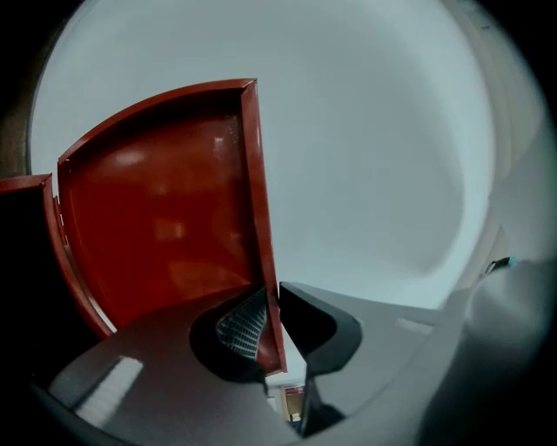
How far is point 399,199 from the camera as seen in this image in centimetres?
12.0

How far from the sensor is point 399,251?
0.437ft
